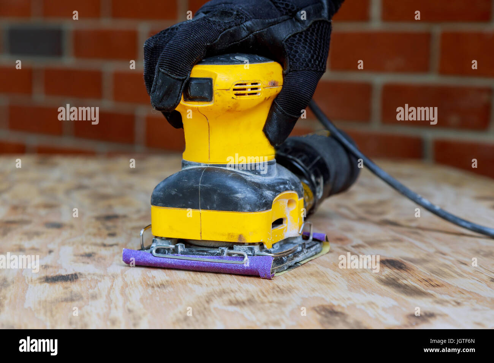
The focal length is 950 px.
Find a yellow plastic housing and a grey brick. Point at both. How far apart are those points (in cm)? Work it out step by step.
Yellow plastic housing: at (231, 223), depth ≈ 70.6 cm
Grey brick: at (34, 41), depth ≈ 147.3 cm
Offset across the image ≈ 40.4 cm
Depth offset = 147.3 - 70.6 = 76.7 cm
Straight-line distance = √(offset across the image² + depth offset²) = √(40.4² + 76.7²) = 86.7 cm
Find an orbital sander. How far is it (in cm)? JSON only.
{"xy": [241, 180], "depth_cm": 70.7}
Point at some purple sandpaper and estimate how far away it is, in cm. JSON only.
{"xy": [237, 269], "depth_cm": 69.9}
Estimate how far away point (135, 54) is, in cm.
135.7
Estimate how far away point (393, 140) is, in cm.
121.1
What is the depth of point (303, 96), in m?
0.72
